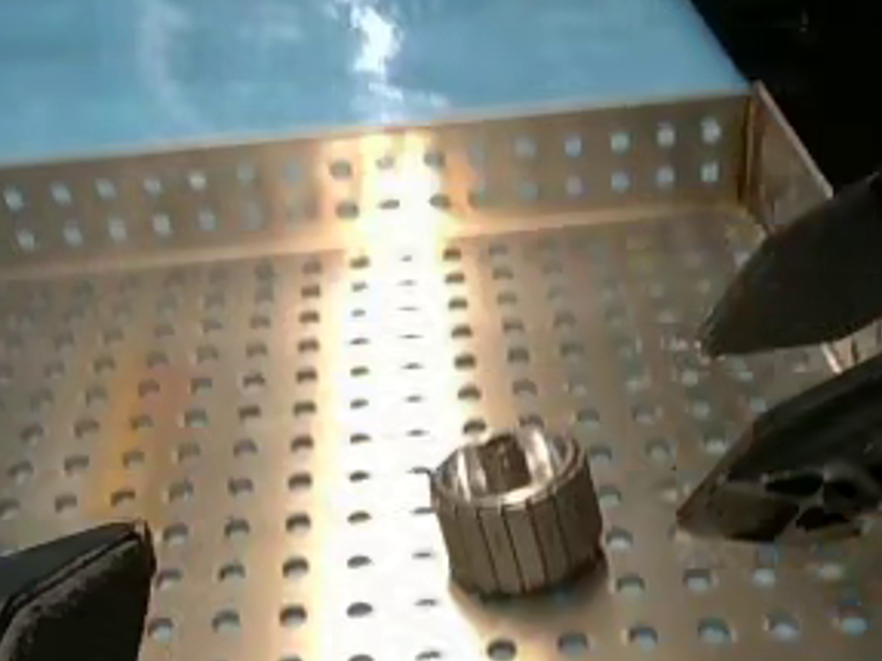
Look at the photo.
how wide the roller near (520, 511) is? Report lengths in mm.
roughly 34 millimeters
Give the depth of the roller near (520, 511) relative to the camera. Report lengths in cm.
roughly 24.5 centimeters
